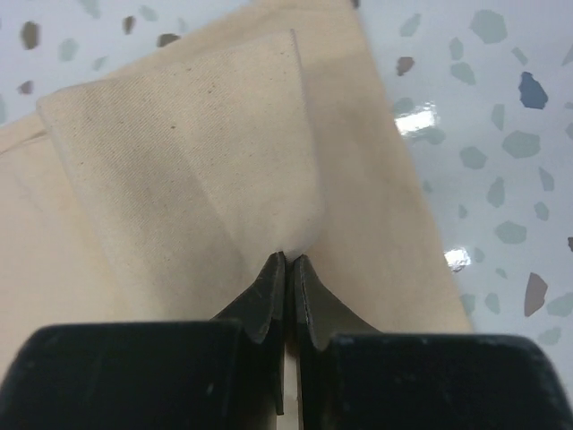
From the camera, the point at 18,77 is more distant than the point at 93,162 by 8.0 cm.
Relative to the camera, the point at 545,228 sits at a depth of 20.2 cm.
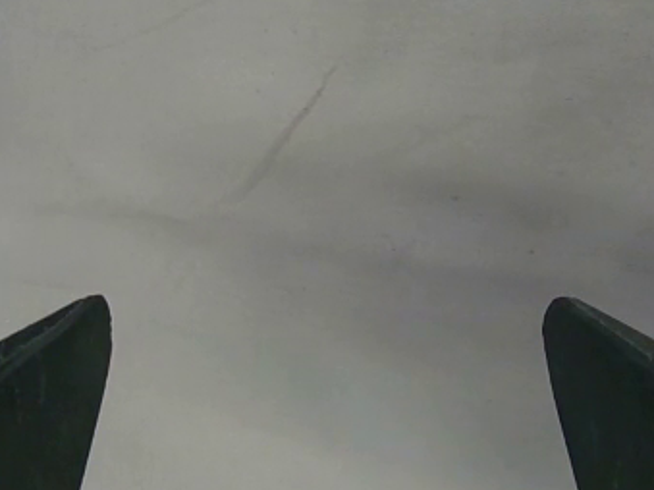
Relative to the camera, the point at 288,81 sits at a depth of 19.2 cm.
